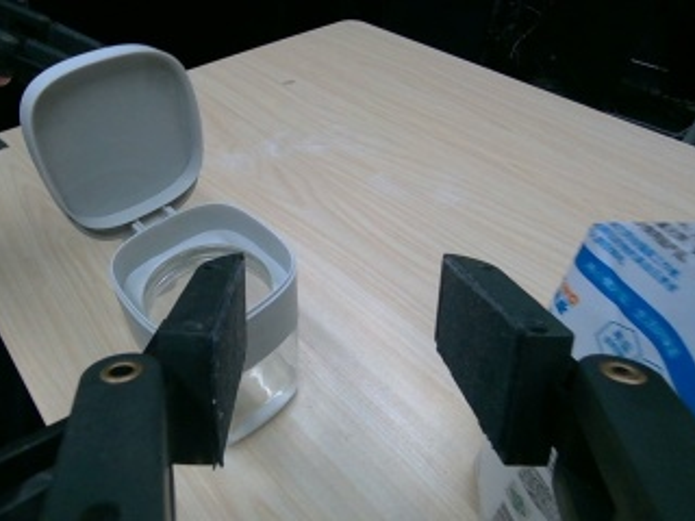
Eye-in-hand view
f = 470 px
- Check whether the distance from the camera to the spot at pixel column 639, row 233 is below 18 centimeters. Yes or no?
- Yes.
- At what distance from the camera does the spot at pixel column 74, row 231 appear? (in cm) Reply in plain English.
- Estimated at 35.8 centimeters.
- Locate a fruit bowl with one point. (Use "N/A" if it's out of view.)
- N/A
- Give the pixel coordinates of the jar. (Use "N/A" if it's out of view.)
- column 272, row 335
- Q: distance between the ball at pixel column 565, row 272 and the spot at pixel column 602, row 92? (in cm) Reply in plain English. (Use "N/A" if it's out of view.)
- N/A
